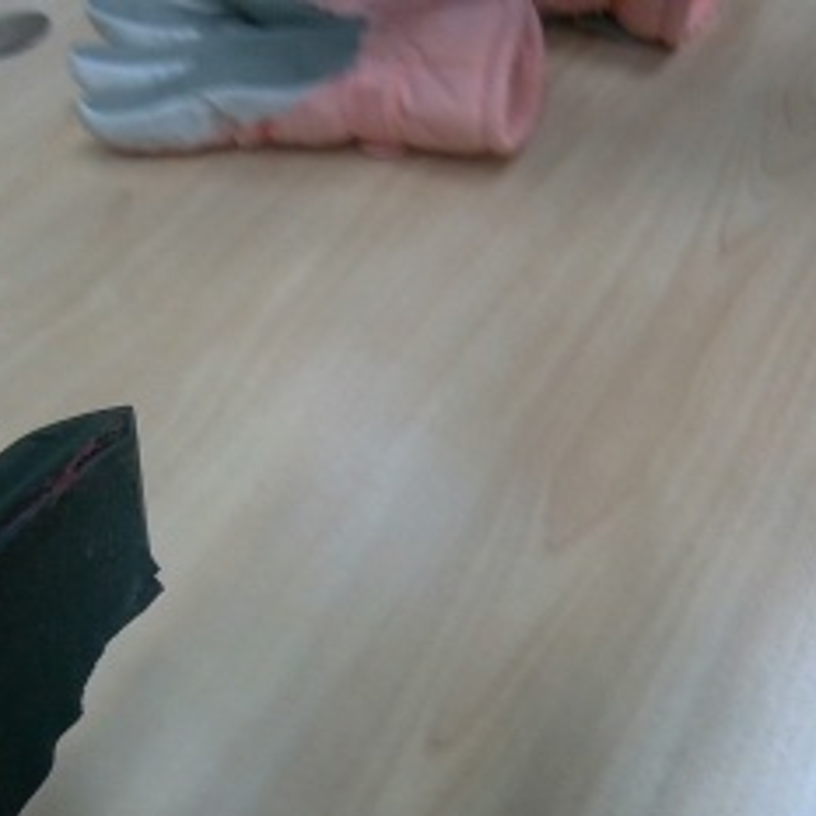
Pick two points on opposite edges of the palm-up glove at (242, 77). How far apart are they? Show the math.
Actual span ≈ 19.7 cm
Opposite edges: (78, 77), (541, 77)
Apparent span = 541 - 78 = 463 px
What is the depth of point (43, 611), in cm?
7.3
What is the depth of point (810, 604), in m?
0.189
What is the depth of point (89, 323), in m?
0.271
